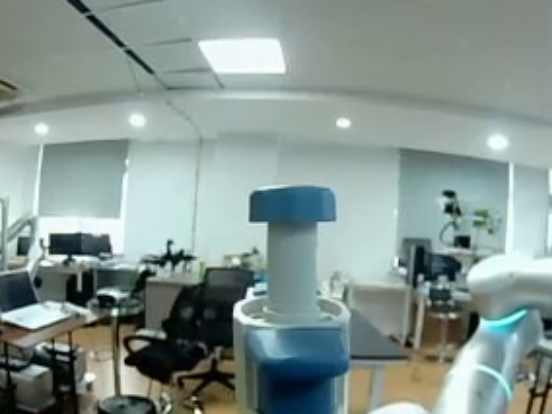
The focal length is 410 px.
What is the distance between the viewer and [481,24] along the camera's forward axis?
2.169 metres

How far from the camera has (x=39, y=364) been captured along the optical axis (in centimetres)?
239.1

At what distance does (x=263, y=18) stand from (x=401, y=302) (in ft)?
12.838

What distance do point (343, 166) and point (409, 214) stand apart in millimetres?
1093

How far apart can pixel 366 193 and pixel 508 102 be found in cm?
241.0

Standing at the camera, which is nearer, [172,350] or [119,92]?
[172,350]

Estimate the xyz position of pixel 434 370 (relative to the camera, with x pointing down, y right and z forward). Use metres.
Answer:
(1.620, 1.618, 3.732)

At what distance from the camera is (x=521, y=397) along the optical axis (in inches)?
114.86

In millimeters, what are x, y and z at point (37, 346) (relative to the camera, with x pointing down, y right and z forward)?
(993, -1829, 2632)

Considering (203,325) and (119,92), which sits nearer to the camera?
(203,325)

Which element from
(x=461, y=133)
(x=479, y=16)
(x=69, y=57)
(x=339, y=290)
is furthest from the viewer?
(x=461, y=133)

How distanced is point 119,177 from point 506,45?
4.978 m

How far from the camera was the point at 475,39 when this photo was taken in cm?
238.8

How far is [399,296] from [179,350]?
3.536m

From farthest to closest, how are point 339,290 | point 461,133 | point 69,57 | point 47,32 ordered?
point 461,133 → point 339,290 → point 69,57 → point 47,32

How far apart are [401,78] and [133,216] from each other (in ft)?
12.874

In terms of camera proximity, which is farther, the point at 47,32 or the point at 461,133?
the point at 461,133

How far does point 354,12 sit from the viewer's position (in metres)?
2.344

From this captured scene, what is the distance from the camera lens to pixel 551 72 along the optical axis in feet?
8.287

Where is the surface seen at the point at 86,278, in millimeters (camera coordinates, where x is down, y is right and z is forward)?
(889, -2541, 5053)

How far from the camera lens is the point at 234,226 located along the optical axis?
5.372 metres

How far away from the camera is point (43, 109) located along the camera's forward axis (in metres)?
3.939

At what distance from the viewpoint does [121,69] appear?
335.1cm
